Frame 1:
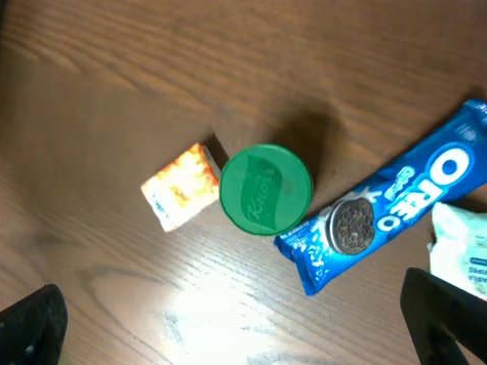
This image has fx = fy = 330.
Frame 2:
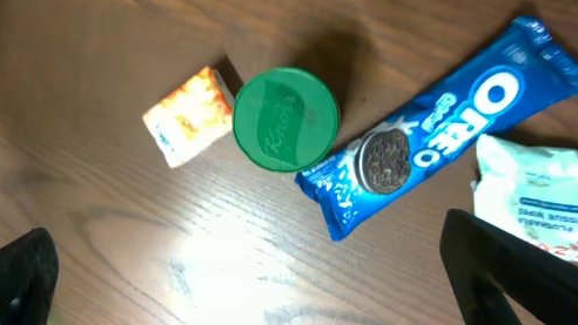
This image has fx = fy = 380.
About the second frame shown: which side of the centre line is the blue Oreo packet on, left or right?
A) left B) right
B)
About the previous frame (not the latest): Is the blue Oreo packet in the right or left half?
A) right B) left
A)
